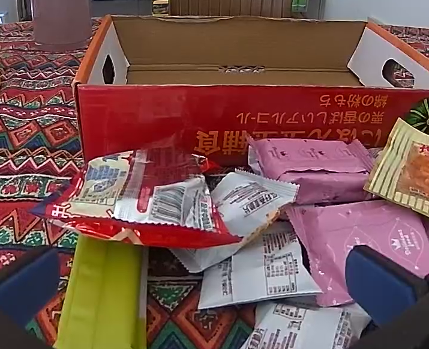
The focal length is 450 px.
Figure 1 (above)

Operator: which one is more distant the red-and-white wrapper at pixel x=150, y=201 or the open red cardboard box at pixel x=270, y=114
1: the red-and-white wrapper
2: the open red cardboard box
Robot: 2: the open red cardboard box
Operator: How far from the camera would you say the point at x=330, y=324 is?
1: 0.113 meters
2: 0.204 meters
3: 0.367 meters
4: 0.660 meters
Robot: 2: 0.204 meters
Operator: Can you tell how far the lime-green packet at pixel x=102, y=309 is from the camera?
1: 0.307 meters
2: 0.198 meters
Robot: 2: 0.198 meters
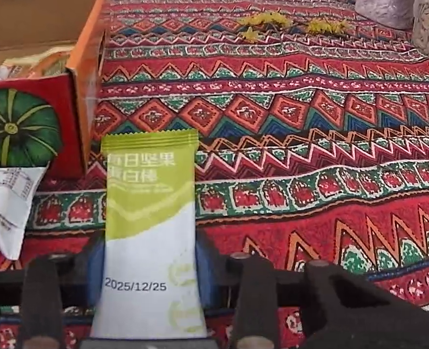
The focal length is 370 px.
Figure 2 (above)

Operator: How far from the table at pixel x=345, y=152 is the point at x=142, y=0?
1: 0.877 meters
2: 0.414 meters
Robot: 2: 0.414 meters
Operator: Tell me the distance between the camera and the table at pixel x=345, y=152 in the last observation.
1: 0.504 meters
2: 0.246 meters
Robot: 2: 0.246 meters
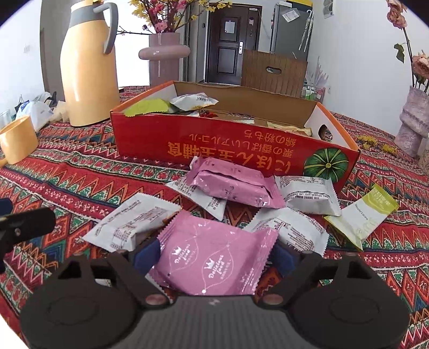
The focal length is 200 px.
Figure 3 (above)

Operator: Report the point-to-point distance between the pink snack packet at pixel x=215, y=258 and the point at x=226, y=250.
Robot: 0.009 meters
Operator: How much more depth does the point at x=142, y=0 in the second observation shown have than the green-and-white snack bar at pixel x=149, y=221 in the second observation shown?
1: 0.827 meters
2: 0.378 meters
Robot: 2: 0.378 meters
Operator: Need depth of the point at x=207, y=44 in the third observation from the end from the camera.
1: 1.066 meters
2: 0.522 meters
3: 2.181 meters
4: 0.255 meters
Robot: 2: 0.522 meters
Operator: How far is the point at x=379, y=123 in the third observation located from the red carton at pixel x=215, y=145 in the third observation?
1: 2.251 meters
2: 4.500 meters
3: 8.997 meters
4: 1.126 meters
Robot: 4: 1.126 meters
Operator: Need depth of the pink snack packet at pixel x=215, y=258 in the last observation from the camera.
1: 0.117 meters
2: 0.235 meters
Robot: 1: 0.117 meters
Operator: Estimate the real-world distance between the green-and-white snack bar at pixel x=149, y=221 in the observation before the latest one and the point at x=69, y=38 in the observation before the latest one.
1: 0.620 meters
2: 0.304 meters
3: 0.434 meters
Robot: 2: 0.304 meters
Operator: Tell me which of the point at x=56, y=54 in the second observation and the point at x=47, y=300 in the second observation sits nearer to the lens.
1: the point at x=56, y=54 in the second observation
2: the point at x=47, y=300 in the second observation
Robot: 2: the point at x=47, y=300 in the second observation
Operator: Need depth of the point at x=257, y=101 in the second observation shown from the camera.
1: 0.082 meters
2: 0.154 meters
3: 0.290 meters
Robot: 3: 0.290 meters
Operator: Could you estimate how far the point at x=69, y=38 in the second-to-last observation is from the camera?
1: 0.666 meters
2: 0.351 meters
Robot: 2: 0.351 meters
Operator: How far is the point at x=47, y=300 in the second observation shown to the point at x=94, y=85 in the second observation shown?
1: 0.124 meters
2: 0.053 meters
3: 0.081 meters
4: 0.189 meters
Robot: 4: 0.189 meters
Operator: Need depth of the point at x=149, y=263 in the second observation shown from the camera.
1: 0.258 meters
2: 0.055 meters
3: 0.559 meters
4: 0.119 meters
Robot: 4: 0.119 meters
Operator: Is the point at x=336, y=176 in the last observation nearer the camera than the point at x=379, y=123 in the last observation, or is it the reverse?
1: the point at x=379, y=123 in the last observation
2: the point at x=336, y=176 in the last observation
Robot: 2: the point at x=336, y=176 in the last observation
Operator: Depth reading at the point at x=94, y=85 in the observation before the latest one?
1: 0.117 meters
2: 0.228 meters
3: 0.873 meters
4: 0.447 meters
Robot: 2: 0.228 meters
